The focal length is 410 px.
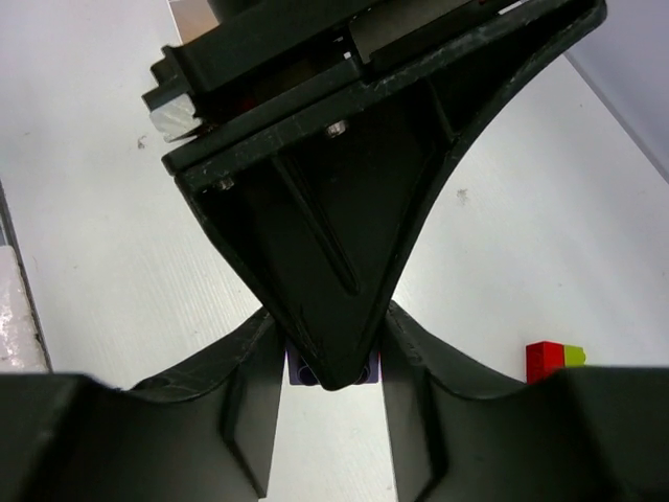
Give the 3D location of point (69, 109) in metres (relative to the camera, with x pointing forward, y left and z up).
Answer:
(0.445, 0.286, 0.153)

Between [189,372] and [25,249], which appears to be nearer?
[189,372]

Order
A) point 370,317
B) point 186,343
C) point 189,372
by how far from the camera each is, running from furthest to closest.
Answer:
point 186,343, point 370,317, point 189,372

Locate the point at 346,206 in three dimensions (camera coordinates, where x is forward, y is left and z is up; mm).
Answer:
(111, -4, 12)

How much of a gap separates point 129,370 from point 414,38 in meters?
0.365

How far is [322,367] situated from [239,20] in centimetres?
9.6

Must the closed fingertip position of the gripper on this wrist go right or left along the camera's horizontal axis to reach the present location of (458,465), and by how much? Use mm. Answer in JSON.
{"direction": "right", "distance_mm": 20}

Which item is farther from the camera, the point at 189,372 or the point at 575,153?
the point at 575,153

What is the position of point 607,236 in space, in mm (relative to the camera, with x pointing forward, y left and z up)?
(465, -316, 14)

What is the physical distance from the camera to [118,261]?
39.2 cm

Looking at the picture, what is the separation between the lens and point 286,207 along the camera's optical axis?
11.0 cm

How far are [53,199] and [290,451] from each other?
0.334 metres

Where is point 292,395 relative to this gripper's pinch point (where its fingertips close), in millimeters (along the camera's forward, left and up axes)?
(217, 35, -110)

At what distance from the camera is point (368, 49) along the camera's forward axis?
91 mm

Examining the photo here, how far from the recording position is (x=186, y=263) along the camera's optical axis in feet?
1.309

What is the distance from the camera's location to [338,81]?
89 mm

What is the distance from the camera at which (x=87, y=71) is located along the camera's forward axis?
0.465 meters

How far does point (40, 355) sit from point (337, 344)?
1.147 feet

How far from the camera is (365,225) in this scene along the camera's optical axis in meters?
0.113

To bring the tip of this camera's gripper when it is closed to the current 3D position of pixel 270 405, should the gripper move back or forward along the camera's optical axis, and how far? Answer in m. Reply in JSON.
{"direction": "back", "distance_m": 0.019}

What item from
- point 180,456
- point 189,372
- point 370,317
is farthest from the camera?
point 370,317

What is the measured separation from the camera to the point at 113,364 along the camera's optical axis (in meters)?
0.359

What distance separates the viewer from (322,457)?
35.1 centimetres

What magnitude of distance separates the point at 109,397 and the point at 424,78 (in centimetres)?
8.7

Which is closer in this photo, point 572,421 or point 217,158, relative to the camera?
point 572,421

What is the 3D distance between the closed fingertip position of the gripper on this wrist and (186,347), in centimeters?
26.7

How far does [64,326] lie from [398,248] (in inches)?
14.44
